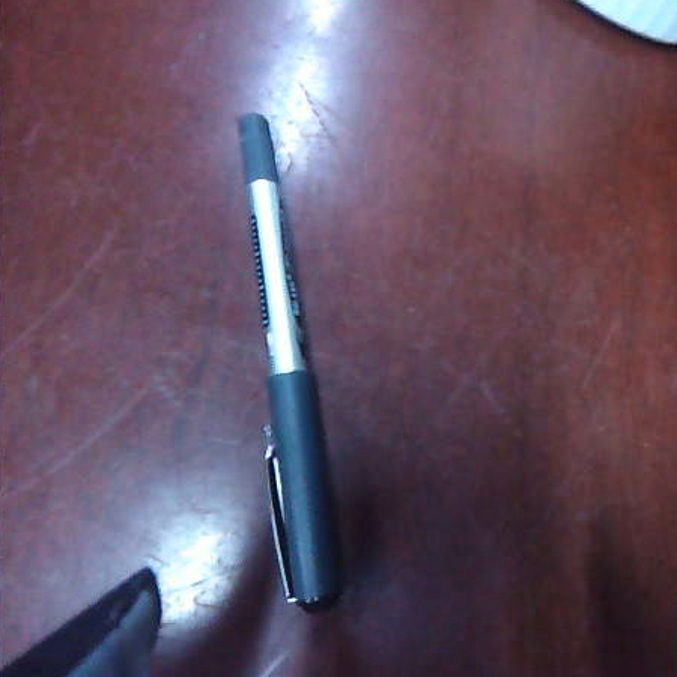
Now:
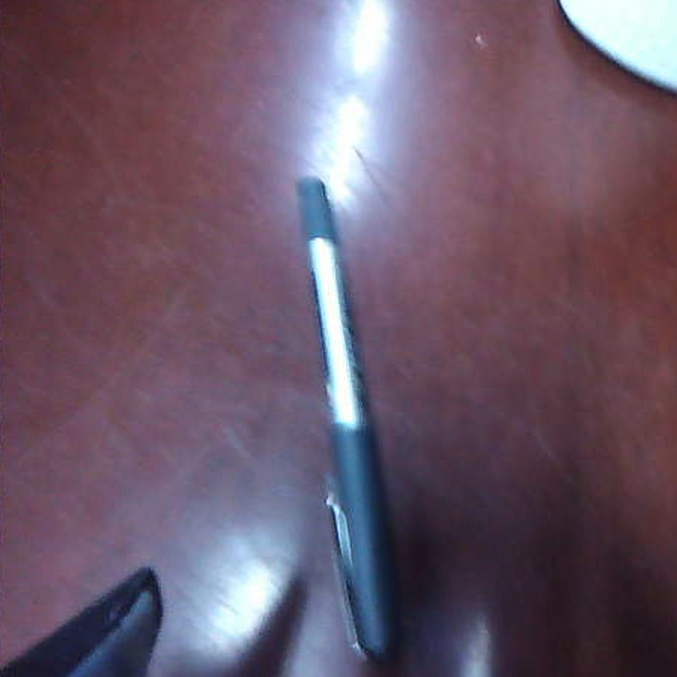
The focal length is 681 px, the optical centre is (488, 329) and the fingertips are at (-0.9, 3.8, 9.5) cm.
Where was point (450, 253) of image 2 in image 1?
[401, 201]
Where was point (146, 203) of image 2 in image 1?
[72, 135]
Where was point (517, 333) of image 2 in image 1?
[468, 286]
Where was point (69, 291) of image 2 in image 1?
out of view
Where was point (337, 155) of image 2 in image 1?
[283, 93]
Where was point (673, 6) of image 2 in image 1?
out of view
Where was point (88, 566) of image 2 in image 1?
[3, 517]
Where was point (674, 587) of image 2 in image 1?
[617, 539]
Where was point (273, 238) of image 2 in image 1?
[211, 177]
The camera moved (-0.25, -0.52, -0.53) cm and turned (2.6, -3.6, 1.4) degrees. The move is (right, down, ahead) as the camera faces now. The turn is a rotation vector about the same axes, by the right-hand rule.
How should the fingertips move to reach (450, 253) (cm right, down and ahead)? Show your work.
In image 1: (401, 201)
Lens distortion: small
Corrected for the turn = (401, 201) rotated by (-2.6, 3.6, -1.4) degrees = (442, 235)
Disparity in y = 235 − 253 = -18 px
Pixels from centre = 235 − 329 = -94 px
Depth = (focal length × move down − pixels from centre × move ahead) ÷ disparity = (681 × (-0.52) − (-94) × (-0.53)) ÷ (-18) = (-354.12 − 49.82) ÷ (-18) = -403.94 ÷ (-18) = 22.4 cm
Right of the camera = (x − centre x) × depth ÷ focal length = (450 − 488) × 22.4 ÷ 681 = -1.2 cm
Down from the camera = (y − centre y) × depth ÷ focal length = (253 − 329) × 22.4 ÷ 681 = -2.5 cm
Offset = (right, down, depth) − fingertips = (-1.2, -2.5, 22.4) − (-0.9, 3.8, 9.5) = (-0.3, -6.3, 12.9) cm
Between the fingers? no
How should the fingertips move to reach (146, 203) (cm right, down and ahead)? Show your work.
In image 1: (72, 135)
Lens distortion: small
Corrected for the turn = (72, 135) rotated by (-2.6, 3.6, -1.4) degrees = (129, 183)
Disparity in y = 183 − 203 = -20 px
Pixels from centre = 183 − 329 = -146 px
Depth = (focal length × move down − pixels from centre × move ahead) ÷ disparity = (681 × (-0.52) − (-146) × (-0.53)) ÷ (-20) = (-354.12 − 77.38) ÷ (-20) = -431.5 ÷ (-20) = 21.6 cm
Right of the camera = (x − centre x) × depth ÷ focal length = (146 − 488) × 21.6 ÷ 681 = -10.8 cm
Down from the camera = (y − centre y) × depth ÷ focal length = (203 − 329) × 21.6 ÷ 681 = -4.0 cm
Offset = (right, down, depth) − fingertips = (-10.8, -4.0, 21.6) − (-0.9, 3.8, 9.5) = (-9.9, -7.8, 12.1) cm
Between the fingers? no
